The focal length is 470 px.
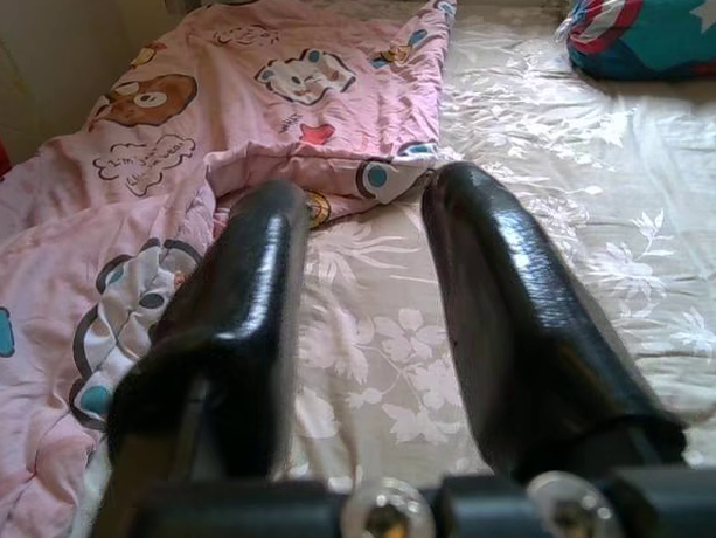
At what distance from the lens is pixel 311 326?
1.684 ft

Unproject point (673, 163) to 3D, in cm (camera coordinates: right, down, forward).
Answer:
(50.1, -16.8, 73.3)

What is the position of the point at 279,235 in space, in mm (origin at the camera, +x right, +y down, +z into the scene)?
(-13, -6, 78)

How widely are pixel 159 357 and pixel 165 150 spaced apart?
28.52 inches

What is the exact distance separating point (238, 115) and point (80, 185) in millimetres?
262

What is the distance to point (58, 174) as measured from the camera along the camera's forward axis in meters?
0.67

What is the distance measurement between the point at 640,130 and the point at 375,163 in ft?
1.66

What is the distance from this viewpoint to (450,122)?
82.1 centimetres

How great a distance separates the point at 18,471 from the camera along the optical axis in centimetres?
37.3

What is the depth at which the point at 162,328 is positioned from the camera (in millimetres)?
74

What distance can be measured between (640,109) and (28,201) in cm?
100.8

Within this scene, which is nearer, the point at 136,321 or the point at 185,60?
the point at 136,321

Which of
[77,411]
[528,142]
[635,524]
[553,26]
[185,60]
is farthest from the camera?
[553,26]

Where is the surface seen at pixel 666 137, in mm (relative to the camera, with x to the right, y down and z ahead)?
(522, -223, 780)

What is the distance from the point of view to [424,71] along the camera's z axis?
2.837ft

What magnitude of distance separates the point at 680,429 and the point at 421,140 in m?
0.69

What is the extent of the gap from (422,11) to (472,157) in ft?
1.53

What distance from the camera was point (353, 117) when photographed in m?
0.79

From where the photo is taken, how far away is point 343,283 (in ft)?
1.82

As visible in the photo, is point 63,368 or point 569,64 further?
point 569,64

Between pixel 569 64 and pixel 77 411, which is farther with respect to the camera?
pixel 569 64

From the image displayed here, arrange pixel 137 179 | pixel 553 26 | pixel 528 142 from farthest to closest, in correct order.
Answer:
pixel 553 26 → pixel 528 142 → pixel 137 179

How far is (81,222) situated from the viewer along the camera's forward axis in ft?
1.79
